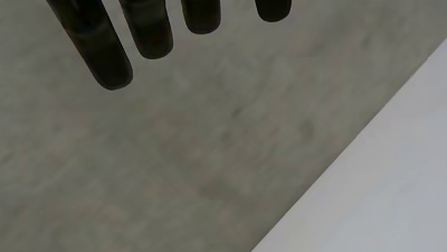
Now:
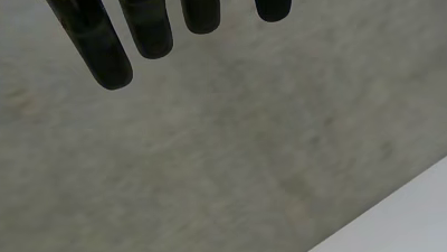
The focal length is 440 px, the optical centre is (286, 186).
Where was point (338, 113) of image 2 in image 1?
[245, 102]
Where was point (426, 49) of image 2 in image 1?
[322, 17]
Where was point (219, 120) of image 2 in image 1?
[113, 137]
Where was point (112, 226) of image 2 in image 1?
out of view
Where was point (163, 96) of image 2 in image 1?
[40, 124]
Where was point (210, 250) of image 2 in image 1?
out of view
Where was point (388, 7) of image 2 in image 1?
out of view
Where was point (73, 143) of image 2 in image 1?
out of view
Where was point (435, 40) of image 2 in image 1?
[330, 6]
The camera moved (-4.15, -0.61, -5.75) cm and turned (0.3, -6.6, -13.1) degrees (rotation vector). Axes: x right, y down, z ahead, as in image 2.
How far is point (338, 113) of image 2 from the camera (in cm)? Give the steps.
In image 1: (245, 102)
Lens distortion: small
Without the rotation = (245, 102) rotated by (-0.3, 6.6, 13.1) degrees = (315, 103)
Disparity in x = 315 - 338 = -23 px
Pixels from centre = 315 - 286 = 29 px
Depth = (focal length × move right - pixels from centre × move ahead) / disparity = (440 × (-4.15) - 29 × (-5.75)) / (-23) = (-1826 - (-166.75)) / (-23) = -1659.25 / (-23) = 72.1 cm
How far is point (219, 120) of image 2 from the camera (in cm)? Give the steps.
In image 1: (113, 137)
Lens distortion: small
Without the rotation = (113, 137) rotated by (-0.3, 6.6, 13.1) degrees = (183, 110)
Disparity in x = 183 - 219 = -36 px
Pixels from centre = 183 - 286 = -103 px
Depth = (focal length × move right - pixels from centre × move ahead) / disparity = (440 × (-4.15) - (-103) × (-5.75)) / (-36) = (-1826 - 592.25) / (-36) = -2418.25 / (-36) = 67.2 cm
